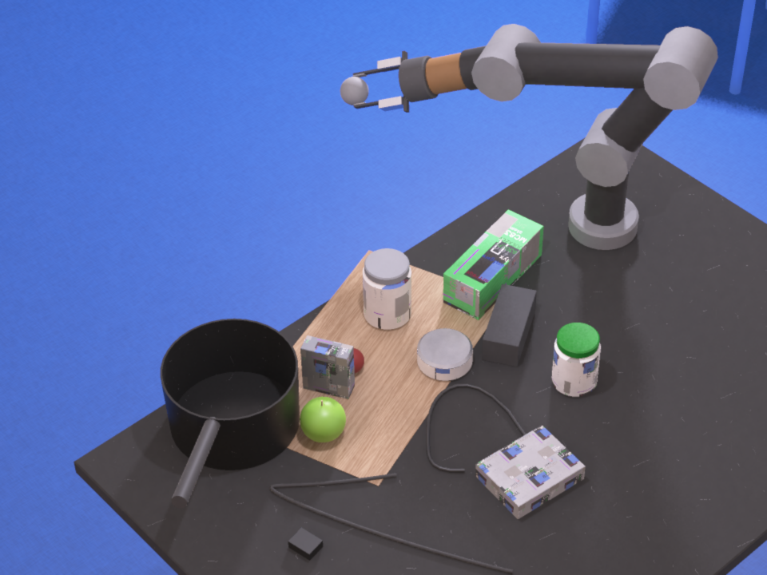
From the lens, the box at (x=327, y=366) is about 2.6m away.
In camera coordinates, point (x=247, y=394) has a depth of 2.6m.
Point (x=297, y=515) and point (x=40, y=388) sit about 1.3m from each other.
